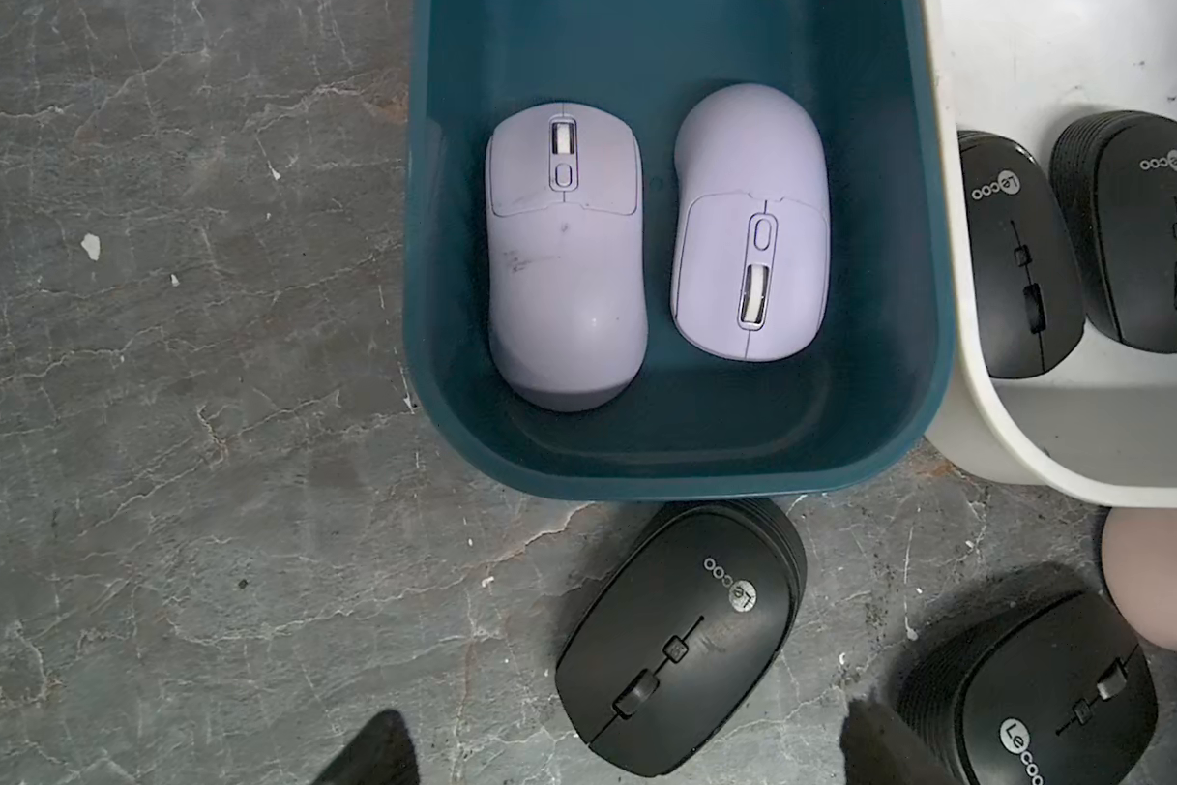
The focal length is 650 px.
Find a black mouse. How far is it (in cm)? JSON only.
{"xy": [675, 643], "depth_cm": 20.8}
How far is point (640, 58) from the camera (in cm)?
27.9
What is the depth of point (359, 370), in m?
0.247
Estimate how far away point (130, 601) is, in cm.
22.6
